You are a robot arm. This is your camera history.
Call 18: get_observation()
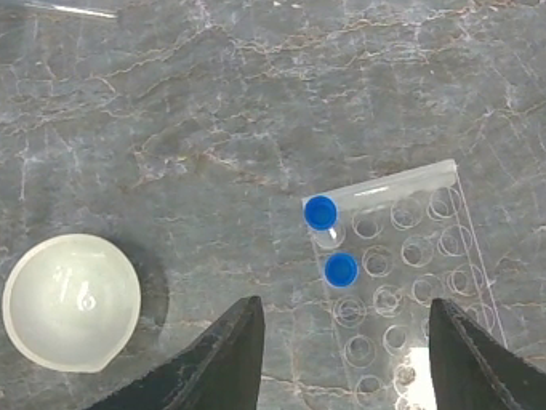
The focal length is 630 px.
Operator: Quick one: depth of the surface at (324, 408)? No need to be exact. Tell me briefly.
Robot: Estimated at 310 mm.
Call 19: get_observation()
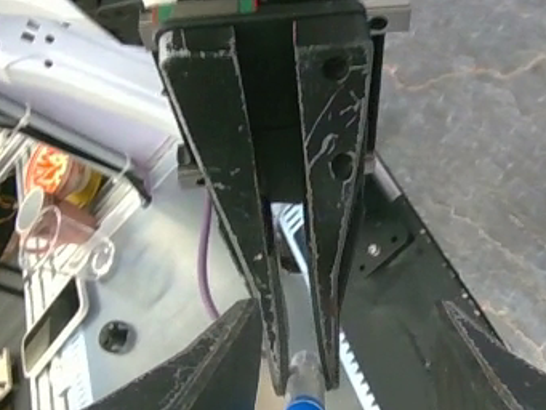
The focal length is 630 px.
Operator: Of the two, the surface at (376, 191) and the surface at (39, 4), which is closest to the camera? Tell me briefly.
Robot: The surface at (39, 4).
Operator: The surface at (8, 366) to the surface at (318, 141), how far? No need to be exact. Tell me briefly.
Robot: Looks like 2820 mm.
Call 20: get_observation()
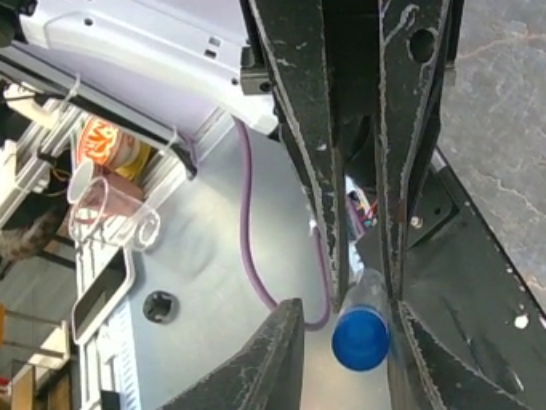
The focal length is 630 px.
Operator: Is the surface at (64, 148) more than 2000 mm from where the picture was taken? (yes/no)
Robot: No
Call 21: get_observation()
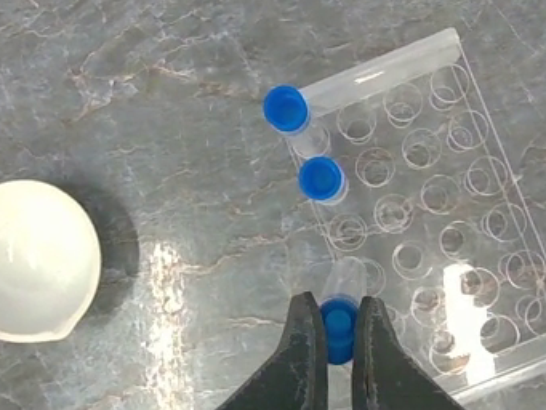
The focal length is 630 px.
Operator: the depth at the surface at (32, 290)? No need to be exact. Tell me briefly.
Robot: 271 mm.
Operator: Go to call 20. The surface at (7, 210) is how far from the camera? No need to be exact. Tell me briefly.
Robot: Maybe 1395 mm.
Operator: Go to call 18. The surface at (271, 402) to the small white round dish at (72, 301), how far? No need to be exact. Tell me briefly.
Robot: It's about 109 mm.
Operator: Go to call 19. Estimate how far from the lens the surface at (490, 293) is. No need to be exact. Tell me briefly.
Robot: I'd estimate 473 mm.
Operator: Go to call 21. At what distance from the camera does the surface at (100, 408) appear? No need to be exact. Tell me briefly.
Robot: It's 279 mm away.
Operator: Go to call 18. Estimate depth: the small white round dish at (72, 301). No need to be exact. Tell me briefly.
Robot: 319 mm or so.
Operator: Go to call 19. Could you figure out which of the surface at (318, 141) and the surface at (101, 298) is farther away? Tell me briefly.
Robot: The surface at (101, 298) is the farther one.
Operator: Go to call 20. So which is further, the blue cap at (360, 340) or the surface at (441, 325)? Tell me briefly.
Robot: The surface at (441, 325), by depth.
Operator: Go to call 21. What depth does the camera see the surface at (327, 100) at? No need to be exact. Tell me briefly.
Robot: Estimated at 271 mm.
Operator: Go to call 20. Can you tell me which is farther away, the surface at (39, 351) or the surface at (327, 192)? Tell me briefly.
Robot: The more distant is the surface at (39, 351).
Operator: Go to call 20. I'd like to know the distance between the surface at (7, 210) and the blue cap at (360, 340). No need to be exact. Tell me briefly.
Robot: That's roughly 1384 mm.
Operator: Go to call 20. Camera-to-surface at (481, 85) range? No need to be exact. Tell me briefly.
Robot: The surface at (481, 85) sits about 553 mm away.
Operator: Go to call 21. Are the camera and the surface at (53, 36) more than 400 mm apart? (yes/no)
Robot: No
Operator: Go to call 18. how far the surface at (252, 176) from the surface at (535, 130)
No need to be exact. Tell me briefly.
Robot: It comes to 153 mm.
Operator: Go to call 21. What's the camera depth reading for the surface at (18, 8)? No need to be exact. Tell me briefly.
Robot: It's 296 mm away.
